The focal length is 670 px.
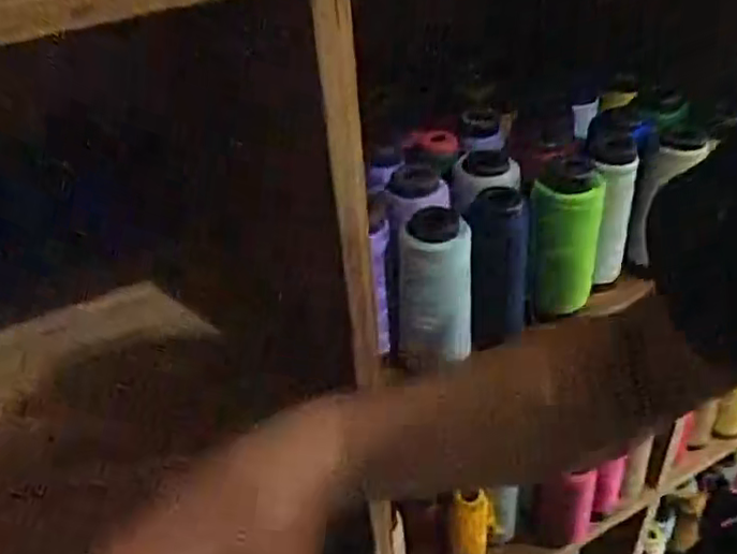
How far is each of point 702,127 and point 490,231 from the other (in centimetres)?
19.8

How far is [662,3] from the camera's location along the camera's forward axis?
18.20 inches

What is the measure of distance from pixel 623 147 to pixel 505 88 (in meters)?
0.094

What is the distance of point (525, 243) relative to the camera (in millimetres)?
431

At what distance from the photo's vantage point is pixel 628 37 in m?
0.472

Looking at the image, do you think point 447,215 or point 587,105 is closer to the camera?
point 447,215

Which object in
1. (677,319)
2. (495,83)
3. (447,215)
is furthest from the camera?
(677,319)

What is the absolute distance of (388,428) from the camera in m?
0.468

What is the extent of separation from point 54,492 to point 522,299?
32.0 cm

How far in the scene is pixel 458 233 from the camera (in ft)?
1.286

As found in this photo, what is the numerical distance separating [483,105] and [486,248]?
0.117 m

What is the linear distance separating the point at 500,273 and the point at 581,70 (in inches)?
6.56

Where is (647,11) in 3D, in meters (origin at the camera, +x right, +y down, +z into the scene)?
(0.189, -0.180, 0.458)

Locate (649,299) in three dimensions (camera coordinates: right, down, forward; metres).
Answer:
(0.209, 0.016, 0.504)

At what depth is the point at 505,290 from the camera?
17.84 inches

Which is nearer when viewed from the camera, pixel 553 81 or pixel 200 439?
pixel 200 439

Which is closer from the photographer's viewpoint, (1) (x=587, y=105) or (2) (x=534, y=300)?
(2) (x=534, y=300)

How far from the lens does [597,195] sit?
42.7cm

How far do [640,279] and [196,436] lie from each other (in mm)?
336

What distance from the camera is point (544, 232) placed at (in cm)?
42.9

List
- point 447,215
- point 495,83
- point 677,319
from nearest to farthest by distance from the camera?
1. point 447,215
2. point 495,83
3. point 677,319

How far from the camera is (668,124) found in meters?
0.486

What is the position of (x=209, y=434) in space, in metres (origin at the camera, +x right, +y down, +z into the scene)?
(-0.098, 0.097, 0.415)
